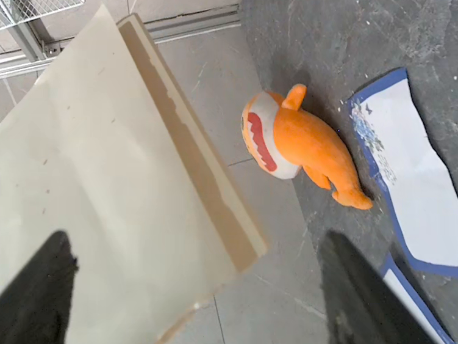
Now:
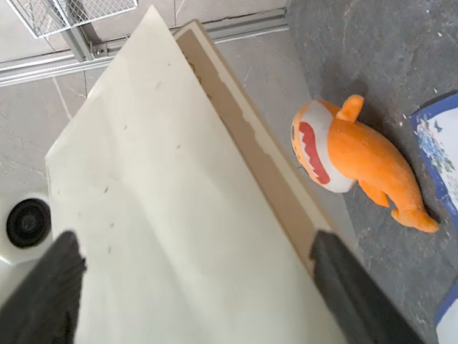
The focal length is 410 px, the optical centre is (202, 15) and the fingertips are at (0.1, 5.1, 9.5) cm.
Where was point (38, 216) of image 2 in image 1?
out of view
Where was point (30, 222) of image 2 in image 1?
out of view
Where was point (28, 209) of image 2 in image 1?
out of view
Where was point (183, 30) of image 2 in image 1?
[124, 21]
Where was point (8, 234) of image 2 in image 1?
out of view
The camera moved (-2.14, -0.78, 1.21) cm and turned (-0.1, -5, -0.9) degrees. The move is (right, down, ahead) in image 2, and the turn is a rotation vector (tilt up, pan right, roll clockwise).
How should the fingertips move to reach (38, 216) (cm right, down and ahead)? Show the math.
In image 1: out of view, so can't triangulate
Estimated depth ≈ 21.2 cm
Right of the camera ≈ -8.5 cm
Down from the camera ≈ 9.7 cm
Offset = (right, down, depth) - fingertips = (-8.5, 9.7, 21.2) - (0.1, 5.1, 9.5) = (-8.6, 4.6, 11.7) cm
Is that point where the fingertips would close? no
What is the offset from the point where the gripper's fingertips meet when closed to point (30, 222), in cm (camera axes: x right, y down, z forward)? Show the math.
In image 1: out of view, so can't triangulate
Estimated depth ≈ 21.0 cm
Right of the camera ≈ -8.8 cm
Down from the camera ≈ 9.8 cm
Offset = (right, down, depth) - fingertips = (-8.8, 9.8, 21.0) - (0.1, 5.1, 9.5) = (-8.9, 4.7, 11.5) cm
Is that point where the fingertips would close? no
